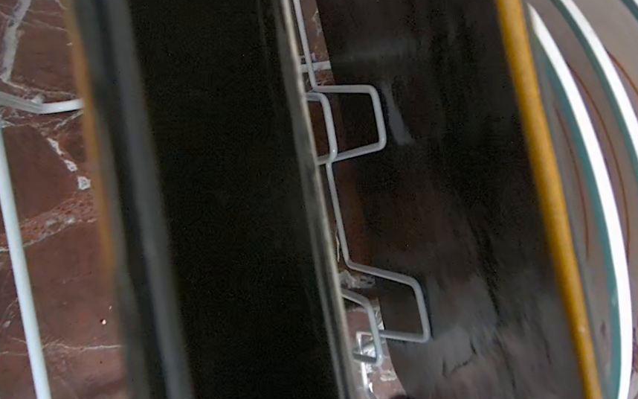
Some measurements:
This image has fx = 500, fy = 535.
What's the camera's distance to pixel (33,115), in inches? 9.0 in
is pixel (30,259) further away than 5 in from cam yes
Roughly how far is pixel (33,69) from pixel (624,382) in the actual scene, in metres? 0.254 m
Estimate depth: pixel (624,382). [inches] 5.5 in
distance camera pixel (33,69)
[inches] 9.0 in
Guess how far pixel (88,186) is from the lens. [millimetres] 240 mm
